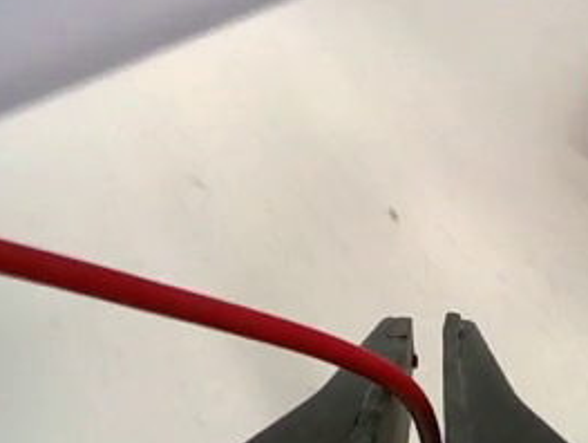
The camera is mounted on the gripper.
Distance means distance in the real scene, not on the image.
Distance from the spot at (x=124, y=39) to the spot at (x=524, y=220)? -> 34.0cm
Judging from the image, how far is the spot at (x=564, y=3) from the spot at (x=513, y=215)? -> 19.4cm
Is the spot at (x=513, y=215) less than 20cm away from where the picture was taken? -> No
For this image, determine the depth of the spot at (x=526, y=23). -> 51.8cm
